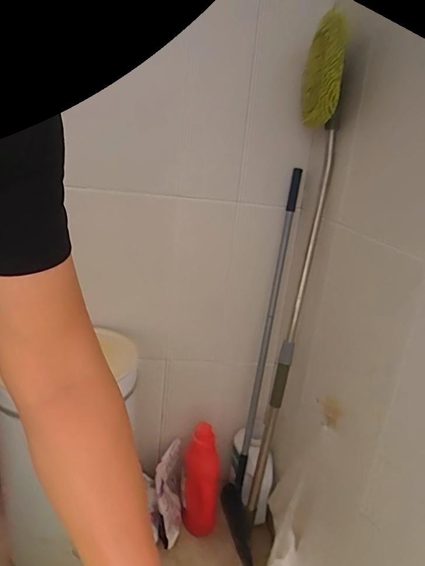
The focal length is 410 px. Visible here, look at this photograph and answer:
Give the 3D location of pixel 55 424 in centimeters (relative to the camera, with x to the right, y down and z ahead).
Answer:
(-12.8, 11.6, 33.1)

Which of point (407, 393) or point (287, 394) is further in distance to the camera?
point (287, 394)

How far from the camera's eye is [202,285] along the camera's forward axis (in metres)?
1.143

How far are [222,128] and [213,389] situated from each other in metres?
0.691

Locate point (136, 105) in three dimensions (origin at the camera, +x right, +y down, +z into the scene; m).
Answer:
(-0.208, -0.487, 1.114)

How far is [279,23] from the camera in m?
0.908

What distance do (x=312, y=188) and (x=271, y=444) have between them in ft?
2.160

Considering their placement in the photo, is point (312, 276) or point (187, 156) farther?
point (187, 156)

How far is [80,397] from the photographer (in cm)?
33.5

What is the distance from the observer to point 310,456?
98.8 cm

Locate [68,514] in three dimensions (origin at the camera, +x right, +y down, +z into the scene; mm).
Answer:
(-117, 188, 329)

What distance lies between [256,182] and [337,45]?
1.178 ft

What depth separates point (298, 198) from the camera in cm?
105.2

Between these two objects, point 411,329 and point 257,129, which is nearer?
point 411,329

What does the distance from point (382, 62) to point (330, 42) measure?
4.21 inches

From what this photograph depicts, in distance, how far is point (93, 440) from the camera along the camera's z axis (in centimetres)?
32.9

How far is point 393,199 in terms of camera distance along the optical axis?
0.654 metres

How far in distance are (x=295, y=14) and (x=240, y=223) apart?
1.598ft

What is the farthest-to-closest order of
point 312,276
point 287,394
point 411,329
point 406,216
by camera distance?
point 287,394 > point 312,276 > point 411,329 > point 406,216

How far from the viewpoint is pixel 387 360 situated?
809 mm

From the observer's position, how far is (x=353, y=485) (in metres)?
0.899

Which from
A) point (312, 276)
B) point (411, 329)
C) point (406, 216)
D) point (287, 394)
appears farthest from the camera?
point (287, 394)

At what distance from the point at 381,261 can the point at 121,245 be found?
730mm
